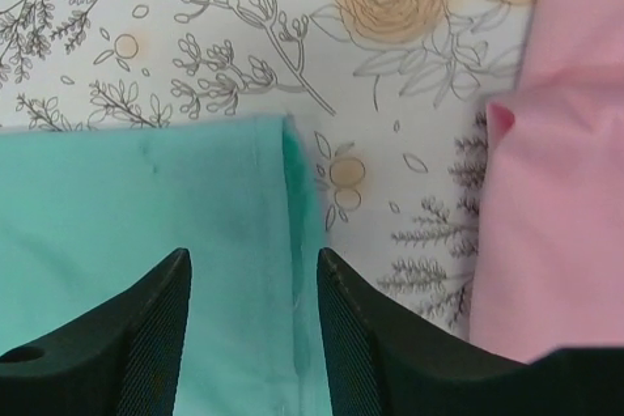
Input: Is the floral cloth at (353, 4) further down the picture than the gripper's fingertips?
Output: no
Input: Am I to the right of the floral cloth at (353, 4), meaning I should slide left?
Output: no
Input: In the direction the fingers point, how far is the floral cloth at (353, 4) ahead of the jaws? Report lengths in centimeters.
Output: 8.0
